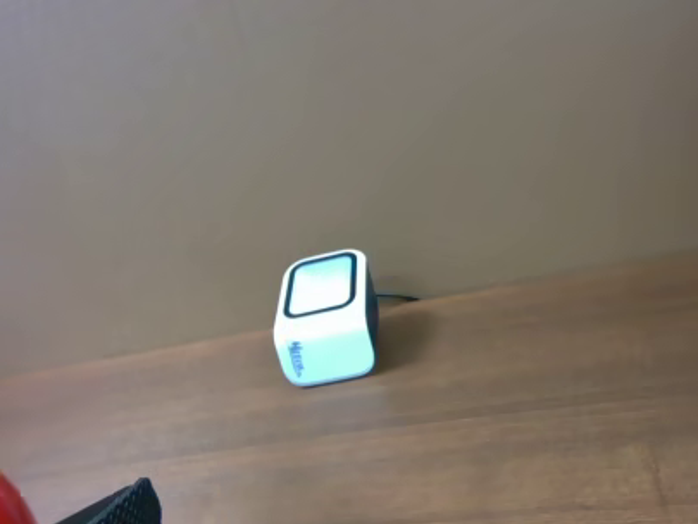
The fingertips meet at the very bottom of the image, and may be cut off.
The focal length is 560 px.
| the small cube distance from fingertips (centimeters) | 42.4 |
